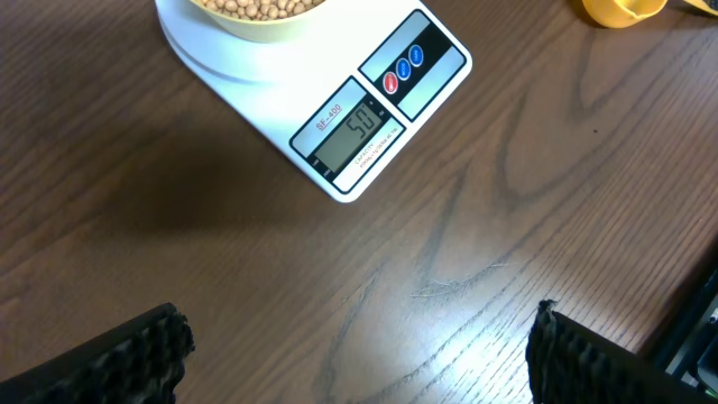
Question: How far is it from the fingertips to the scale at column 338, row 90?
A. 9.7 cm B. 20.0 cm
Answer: B

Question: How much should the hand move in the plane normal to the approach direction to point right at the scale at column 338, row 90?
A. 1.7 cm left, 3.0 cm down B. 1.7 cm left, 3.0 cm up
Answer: B

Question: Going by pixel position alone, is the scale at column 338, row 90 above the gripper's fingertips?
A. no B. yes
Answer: B

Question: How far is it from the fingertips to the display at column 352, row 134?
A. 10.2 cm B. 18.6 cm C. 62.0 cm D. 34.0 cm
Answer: B

